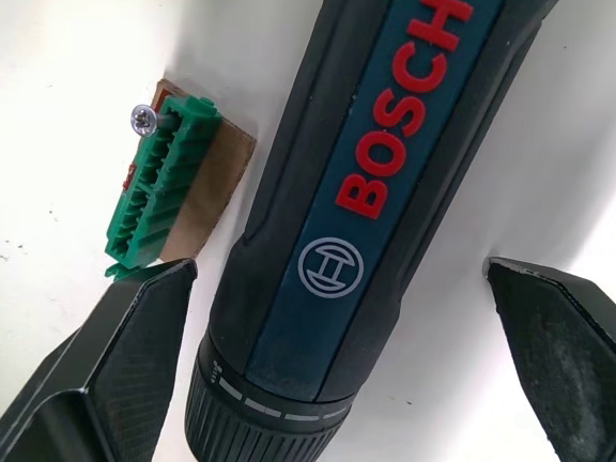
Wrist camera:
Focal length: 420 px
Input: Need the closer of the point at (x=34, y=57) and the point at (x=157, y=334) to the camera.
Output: Depth-wise, of the point at (x=34, y=57) and the point at (x=157, y=334), the nearer is the point at (x=157, y=334).
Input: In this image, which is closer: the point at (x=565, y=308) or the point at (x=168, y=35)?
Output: Measured from the camera, the closer of the point at (x=565, y=308) and the point at (x=168, y=35) is the point at (x=565, y=308).
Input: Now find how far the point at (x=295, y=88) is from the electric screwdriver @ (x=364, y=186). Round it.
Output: A string stretched from the electric screwdriver @ (x=364, y=186) to the point at (x=295, y=88) would measure 2 cm.
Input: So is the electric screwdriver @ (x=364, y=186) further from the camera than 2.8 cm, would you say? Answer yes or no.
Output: Yes
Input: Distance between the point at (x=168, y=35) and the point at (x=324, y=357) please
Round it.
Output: Measured point to point, the point at (x=168, y=35) and the point at (x=324, y=357) are 8 cm apart.
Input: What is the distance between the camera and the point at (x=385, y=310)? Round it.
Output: The distance between the lens and the point at (x=385, y=310) is 8 cm.
